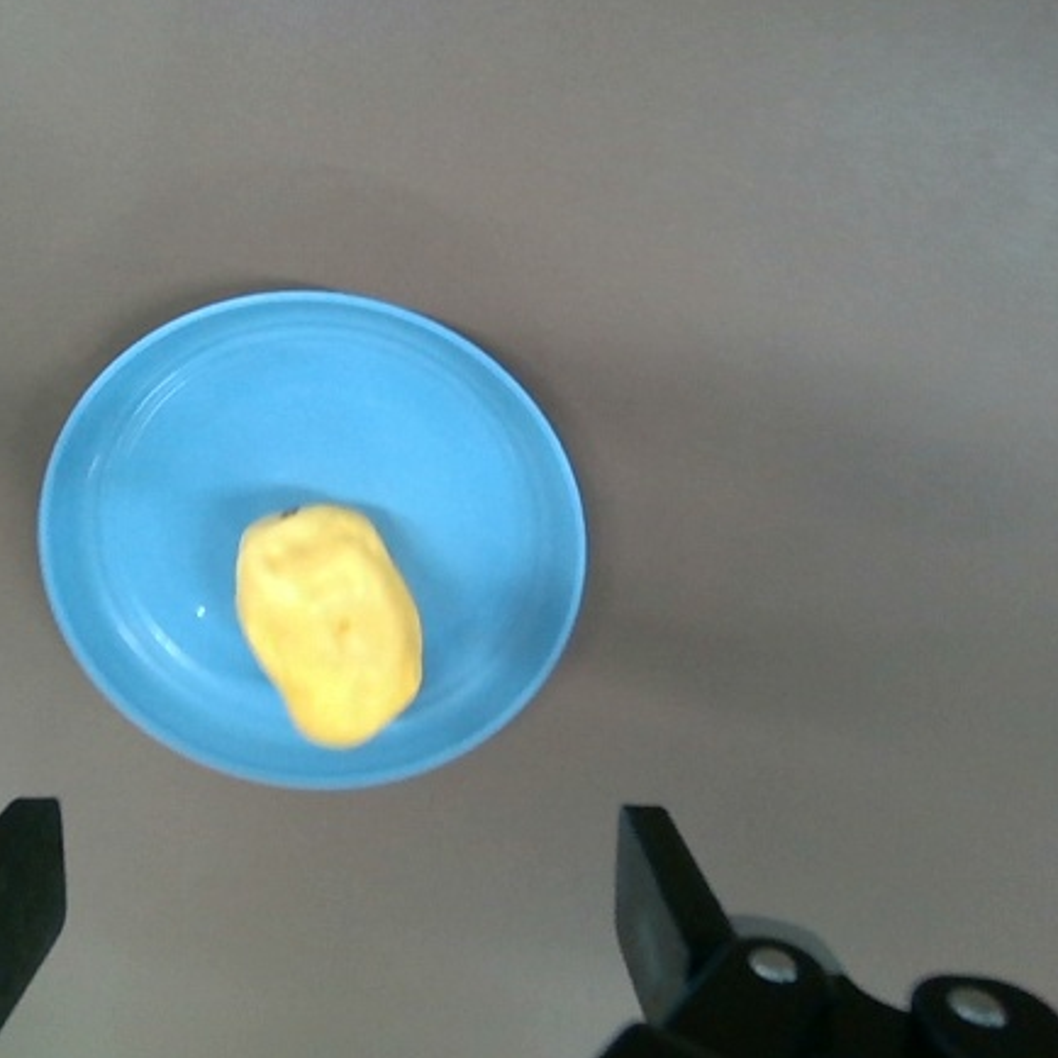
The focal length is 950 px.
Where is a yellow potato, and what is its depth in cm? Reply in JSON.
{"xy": [325, 610], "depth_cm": 32.1}
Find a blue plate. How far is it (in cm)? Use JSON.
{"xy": [262, 405], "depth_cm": 34.1}
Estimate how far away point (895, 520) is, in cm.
35.9
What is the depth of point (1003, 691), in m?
0.39
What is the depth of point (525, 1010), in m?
0.45
